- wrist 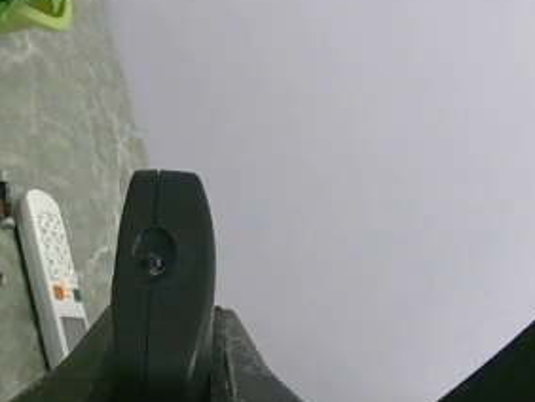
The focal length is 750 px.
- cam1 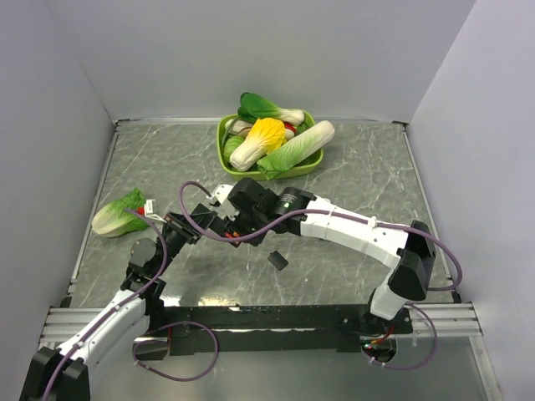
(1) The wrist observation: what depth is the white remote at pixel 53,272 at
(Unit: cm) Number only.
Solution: 48.8
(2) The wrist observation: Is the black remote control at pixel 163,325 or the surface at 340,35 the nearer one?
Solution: black remote control at pixel 163,325
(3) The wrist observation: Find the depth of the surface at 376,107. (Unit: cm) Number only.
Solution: 87.8
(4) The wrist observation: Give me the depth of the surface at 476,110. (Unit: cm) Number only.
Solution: 85.4
